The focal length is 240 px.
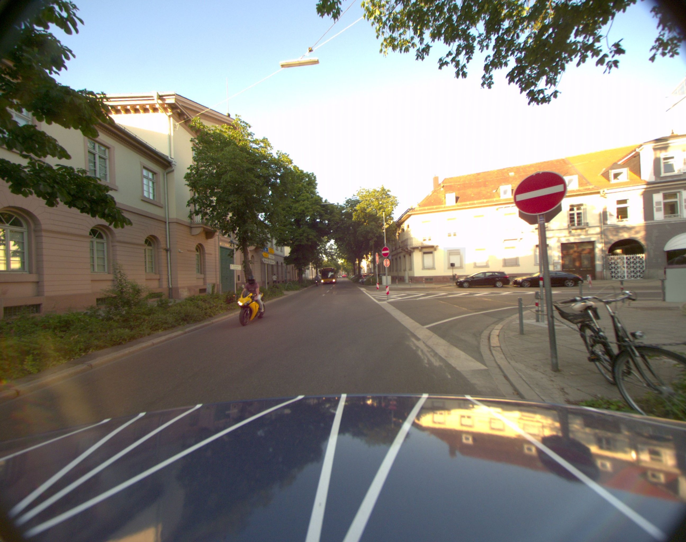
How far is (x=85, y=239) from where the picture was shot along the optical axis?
11030 millimetres

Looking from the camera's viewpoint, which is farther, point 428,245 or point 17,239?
point 428,245

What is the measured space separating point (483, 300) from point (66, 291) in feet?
64.7

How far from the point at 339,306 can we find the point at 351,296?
513 centimetres

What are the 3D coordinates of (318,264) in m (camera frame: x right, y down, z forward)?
(-5.87, -2.01, 54.33)

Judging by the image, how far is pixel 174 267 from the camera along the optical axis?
16.2m

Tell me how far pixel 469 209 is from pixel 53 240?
3078 cm

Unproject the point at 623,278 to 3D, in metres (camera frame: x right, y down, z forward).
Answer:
(25.33, 0.40, 21.83)

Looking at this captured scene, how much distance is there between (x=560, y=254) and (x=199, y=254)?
32.8m

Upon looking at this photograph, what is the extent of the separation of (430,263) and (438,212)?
576 cm

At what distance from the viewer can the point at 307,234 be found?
2890 centimetres

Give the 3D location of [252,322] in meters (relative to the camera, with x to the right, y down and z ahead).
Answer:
(-3.24, 1.71, 8.46)

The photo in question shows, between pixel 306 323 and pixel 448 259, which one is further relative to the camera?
pixel 448 259

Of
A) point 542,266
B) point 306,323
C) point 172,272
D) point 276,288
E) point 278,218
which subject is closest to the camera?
point 306,323

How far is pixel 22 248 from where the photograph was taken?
9.24 metres

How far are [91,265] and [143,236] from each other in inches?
122

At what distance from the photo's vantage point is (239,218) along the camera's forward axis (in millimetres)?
14579

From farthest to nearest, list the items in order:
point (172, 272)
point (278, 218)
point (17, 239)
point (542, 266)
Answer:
point (542, 266)
point (278, 218)
point (172, 272)
point (17, 239)

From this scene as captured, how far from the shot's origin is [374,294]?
746 inches

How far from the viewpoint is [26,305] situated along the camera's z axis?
8.88m

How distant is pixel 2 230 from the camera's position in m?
8.69

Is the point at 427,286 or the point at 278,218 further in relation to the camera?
the point at 427,286

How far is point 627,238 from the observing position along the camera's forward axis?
21.5m
